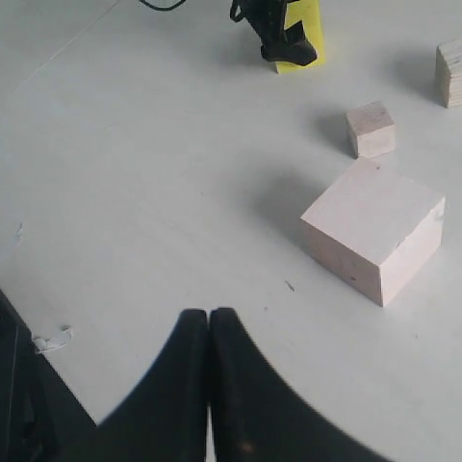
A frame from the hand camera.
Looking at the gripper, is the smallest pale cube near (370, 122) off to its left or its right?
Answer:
Right
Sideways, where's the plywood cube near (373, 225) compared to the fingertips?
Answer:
5.4 in right
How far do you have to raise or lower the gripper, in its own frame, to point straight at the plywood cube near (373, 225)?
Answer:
2.7 in down
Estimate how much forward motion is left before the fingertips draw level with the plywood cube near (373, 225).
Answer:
9.7 in
